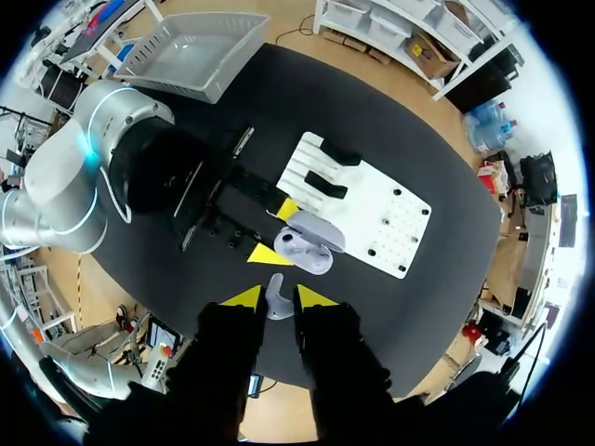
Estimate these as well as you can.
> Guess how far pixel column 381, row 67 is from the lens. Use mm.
~1077 millimeters.
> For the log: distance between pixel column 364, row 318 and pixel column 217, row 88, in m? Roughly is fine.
~0.52 meters.
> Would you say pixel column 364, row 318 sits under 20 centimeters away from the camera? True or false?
False.
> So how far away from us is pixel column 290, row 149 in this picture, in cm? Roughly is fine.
~33 centimeters.
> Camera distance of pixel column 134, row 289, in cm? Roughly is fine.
~33 centimeters.
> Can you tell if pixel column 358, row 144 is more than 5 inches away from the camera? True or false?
True.
